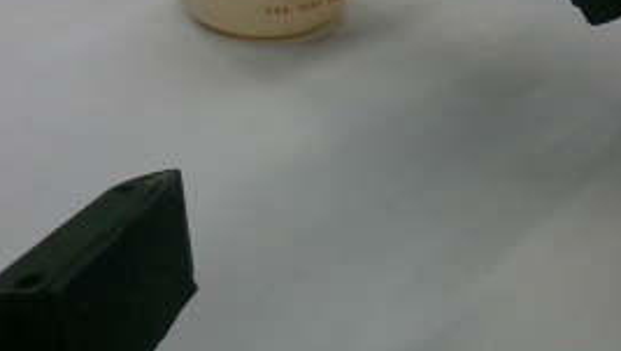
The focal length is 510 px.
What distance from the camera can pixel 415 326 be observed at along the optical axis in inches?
6.59

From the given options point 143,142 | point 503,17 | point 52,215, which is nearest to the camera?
point 52,215

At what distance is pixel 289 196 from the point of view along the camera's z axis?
0.685 ft

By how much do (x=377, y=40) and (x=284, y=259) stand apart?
0.535 ft

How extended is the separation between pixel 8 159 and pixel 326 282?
0.471 ft

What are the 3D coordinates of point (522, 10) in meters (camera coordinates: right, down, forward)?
(0.147, -0.115, 0.331)

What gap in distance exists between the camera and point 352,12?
1.052ft

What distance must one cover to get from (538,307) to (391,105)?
123 mm

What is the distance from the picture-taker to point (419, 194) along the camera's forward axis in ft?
0.688

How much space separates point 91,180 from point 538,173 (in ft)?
0.624

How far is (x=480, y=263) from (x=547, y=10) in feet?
0.767

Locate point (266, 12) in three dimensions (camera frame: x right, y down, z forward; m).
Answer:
(-0.023, -0.088, 0.275)

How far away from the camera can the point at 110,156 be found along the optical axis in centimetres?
22.6

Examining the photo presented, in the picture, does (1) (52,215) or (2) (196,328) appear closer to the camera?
(2) (196,328)

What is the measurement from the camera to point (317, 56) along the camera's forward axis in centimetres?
28.3

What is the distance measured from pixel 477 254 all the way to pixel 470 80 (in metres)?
0.119

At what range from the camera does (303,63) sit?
27.8 cm

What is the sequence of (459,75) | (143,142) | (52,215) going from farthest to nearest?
1. (459,75)
2. (143,142)
3. (52,215)

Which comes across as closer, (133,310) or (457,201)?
(133,310)

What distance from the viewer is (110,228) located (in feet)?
0.228

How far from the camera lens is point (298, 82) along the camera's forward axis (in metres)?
0.266

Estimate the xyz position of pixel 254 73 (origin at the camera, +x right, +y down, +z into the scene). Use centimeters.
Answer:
(-2.8, -5.4, 27.1)
